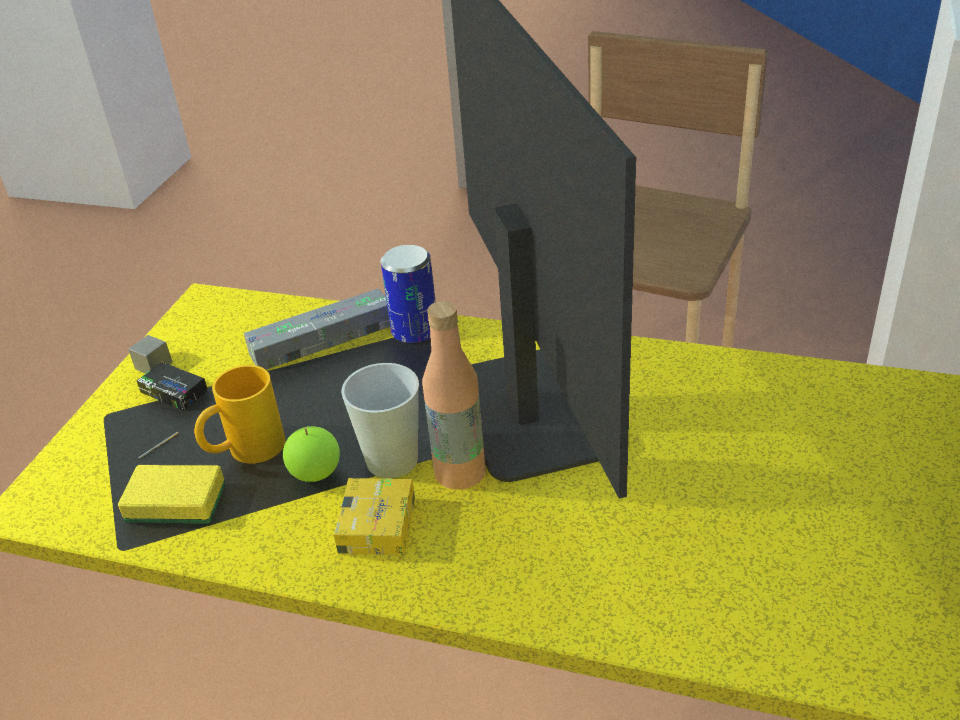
Q: Please report the distance between the lens and the monitor @ (547, 253).
A: 1.04 m
Q: camera to point (465, 326) longer than camera to the box @ (375, 516)?
A: Yes
Q: Could you figure out which of point (648, 73) and the sponge @ (172, 494) is farther away?
A: Point (648, 73)
